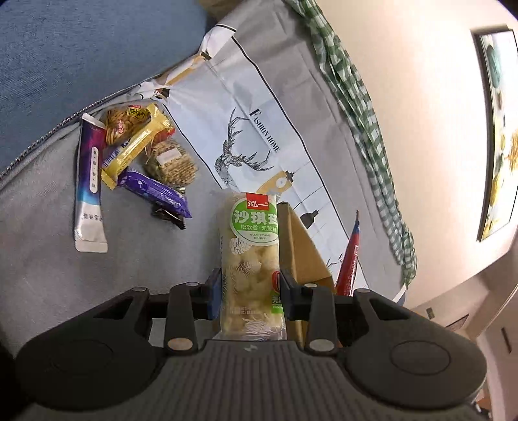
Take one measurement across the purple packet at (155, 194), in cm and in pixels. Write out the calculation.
Physical size ≈ 2.7 cm
Edges: (152, 202), (161, 183)
Size in the image = √((161 - 152)² + (202 - 183)²) = 21 px
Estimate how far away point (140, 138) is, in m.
0.258
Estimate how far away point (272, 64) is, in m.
0.524
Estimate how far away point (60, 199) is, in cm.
17.7
